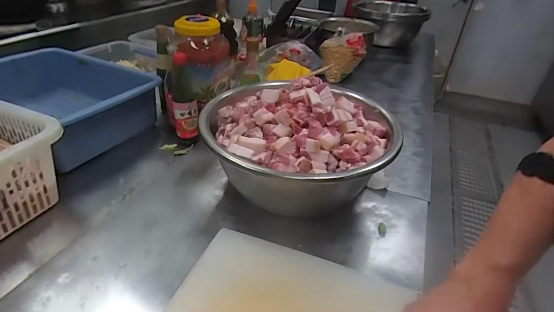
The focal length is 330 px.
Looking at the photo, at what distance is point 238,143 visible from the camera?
2.015ft

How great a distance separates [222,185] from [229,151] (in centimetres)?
19.0

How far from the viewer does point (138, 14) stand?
2242 mm

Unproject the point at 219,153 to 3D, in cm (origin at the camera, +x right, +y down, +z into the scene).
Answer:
(-10.2, -0.4, 59.5)

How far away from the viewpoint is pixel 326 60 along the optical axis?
4.373ft

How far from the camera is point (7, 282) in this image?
581 mm

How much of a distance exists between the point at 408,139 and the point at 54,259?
923 millimetres

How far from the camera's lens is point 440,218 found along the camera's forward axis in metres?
2.04

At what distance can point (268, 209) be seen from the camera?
685mm

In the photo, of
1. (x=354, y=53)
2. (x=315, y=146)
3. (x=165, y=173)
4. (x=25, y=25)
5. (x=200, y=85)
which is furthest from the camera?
(x=25, y=25)

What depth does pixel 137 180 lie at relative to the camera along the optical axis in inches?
30.44

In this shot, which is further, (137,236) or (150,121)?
(150,121)

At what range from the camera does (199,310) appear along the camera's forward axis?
0.49m

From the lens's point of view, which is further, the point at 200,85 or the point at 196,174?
the point at 200,85

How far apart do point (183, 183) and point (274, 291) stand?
364mm

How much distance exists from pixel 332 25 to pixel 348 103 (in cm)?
96.8

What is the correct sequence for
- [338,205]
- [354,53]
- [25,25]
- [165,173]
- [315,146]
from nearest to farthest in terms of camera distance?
[315,146]
[338,205]
[165,173]
[354,53]
[25,25]

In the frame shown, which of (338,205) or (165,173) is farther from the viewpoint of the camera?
(165,173)

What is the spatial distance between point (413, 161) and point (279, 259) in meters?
0.52

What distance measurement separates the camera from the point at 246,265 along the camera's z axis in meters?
0.56

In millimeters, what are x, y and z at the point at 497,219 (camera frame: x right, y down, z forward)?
(217, 62, 329)

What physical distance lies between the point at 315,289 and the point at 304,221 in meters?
0.17

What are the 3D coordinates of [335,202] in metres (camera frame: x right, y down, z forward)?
(0.116, 0.092, 0.662)
